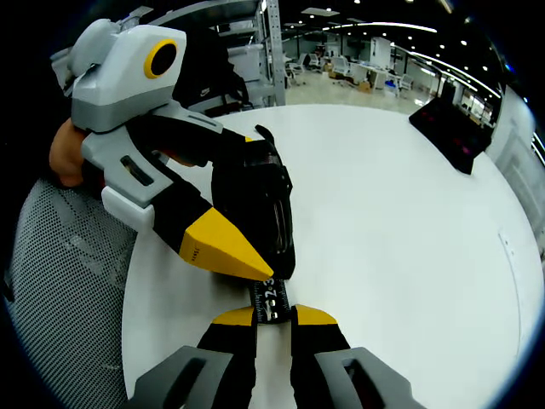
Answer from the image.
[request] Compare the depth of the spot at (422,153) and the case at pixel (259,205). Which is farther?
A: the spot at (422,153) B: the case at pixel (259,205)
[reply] A
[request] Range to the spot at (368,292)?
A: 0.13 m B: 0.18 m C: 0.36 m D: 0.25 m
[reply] A
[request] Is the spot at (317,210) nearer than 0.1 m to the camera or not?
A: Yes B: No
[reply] B
